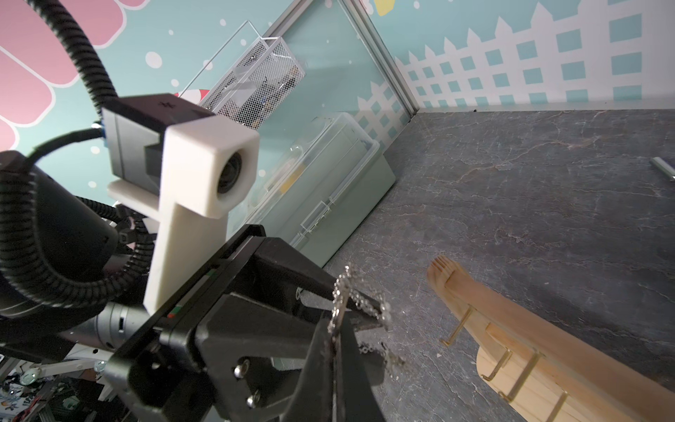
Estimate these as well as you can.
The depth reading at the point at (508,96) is 522mm.
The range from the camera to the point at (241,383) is 113mm.
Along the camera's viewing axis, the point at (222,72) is 579mm out.
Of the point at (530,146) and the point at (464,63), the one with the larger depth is the point at (464,63).
